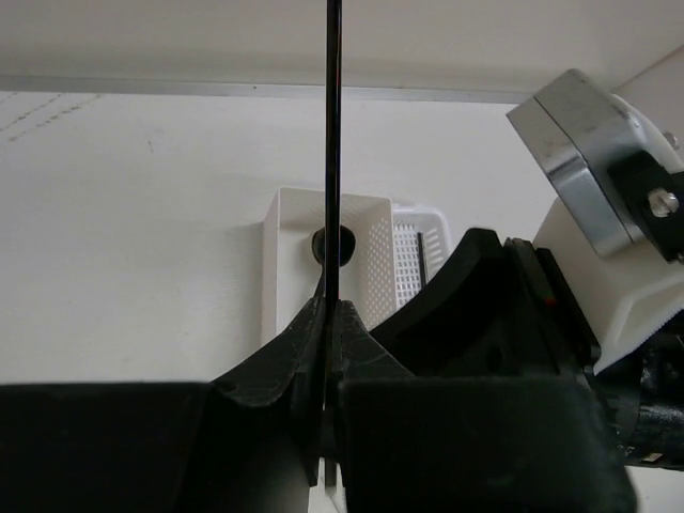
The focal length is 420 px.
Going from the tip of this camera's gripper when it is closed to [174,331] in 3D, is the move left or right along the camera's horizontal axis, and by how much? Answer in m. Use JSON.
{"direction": "left", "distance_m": 0.172}

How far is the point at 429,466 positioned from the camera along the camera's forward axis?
30 millimetres

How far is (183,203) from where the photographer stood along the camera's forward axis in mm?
469

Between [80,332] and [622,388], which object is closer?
[622,388]

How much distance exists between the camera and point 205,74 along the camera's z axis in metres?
0.531

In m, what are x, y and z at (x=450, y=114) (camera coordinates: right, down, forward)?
(0.160, -0.224, 0.633)

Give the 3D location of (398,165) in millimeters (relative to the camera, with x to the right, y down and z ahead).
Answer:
(73, -134, 577)

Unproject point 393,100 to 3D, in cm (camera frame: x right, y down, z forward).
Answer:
(7.1, -23.4, 60.5)

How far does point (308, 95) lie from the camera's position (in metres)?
0.559

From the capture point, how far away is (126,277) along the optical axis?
43.2 centimetres

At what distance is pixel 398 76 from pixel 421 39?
0.079 m

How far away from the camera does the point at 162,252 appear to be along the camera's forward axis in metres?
0.449

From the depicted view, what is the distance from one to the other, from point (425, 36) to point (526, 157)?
0.252 metres

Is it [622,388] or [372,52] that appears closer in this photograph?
[622,388]

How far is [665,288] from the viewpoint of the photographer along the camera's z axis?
0.383 ft

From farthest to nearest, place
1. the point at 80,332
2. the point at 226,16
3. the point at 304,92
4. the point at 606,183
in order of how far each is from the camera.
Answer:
the point at 304,92 → the point at 226,16 → the point at 80,332 → the point at 606,183

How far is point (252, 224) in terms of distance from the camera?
48.9cm

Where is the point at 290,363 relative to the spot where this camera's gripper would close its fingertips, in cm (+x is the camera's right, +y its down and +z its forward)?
(-0.6, 0.5, -6.2)

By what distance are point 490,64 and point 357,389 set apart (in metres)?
0.718

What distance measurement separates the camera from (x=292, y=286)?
0.480m

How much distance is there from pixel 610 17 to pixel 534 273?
61.7cm

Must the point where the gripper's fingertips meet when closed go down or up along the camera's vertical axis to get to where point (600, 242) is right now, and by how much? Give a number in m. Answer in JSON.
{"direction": "up", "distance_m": 0.022}

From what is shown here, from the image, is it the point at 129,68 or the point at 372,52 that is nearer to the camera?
the point at 129,68

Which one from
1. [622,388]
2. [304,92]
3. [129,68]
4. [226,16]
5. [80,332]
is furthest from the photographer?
[304,92]

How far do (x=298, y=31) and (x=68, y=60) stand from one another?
26.4cm

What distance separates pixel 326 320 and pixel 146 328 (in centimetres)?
36.0

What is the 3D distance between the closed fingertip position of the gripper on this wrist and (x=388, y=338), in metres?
0.040
